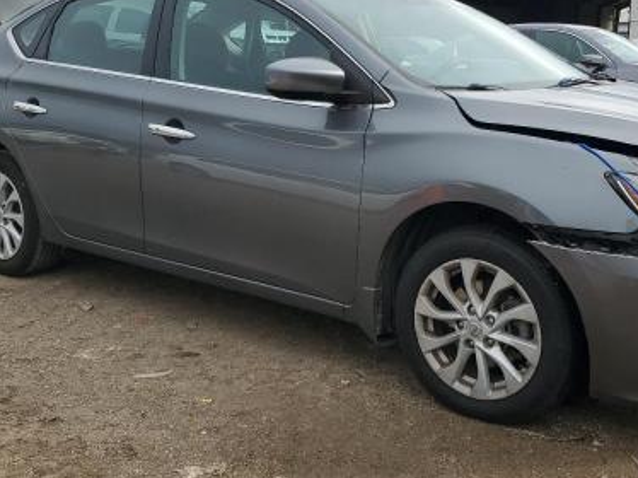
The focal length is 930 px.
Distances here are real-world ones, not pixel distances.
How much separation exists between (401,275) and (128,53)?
1.88 meters

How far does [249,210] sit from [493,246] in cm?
115

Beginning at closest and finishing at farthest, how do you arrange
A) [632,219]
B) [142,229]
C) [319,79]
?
[632,219], [319,79], [142,229]

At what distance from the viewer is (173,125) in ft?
13.7

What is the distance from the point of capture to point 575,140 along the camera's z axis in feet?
10.3

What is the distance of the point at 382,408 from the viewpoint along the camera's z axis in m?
3.57

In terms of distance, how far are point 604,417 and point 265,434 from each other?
1.27m

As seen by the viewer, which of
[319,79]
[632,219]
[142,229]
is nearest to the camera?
[632,219]

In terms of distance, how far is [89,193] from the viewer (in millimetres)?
4614

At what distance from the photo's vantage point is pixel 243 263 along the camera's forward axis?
402 centimetres

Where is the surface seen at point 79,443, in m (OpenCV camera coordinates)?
(-0.85, 0.72, 3.35)

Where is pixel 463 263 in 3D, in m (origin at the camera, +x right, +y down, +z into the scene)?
(0.52, 0.09, 3.32)

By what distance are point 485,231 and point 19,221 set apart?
2866mm

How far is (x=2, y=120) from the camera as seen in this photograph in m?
5.00

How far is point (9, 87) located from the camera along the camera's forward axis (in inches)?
197

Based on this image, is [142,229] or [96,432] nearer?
[96,432]

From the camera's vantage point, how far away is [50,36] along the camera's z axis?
497 cm

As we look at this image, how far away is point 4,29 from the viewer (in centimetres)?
526

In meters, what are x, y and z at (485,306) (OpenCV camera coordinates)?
(0.60, 0.24, 3.29)

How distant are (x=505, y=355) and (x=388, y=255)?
60 centimetres

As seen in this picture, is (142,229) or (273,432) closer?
(273,432)

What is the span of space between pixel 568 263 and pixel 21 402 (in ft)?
7.09
